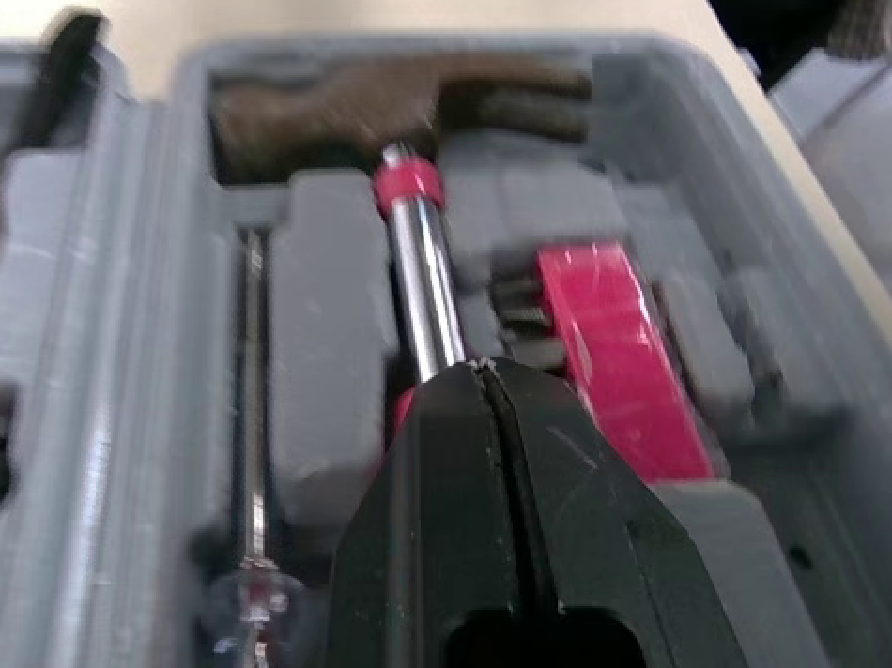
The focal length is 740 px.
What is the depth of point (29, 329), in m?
0.112
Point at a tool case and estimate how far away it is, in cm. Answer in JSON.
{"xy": [855, 554], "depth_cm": 10.9}
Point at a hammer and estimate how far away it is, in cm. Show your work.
Position in the image: (370, 104)
Endpoints: (218, 135), (588, 84)
Apparent size = √((588 - 218)² + (135 - 84)²) = 373 px
Real size ≈ 7.6 cm
Depth = focal length × real size / apparent size = 740 × 7.6 / 373 = 15.1 cm
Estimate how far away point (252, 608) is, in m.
0.095
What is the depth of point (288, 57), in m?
0.151
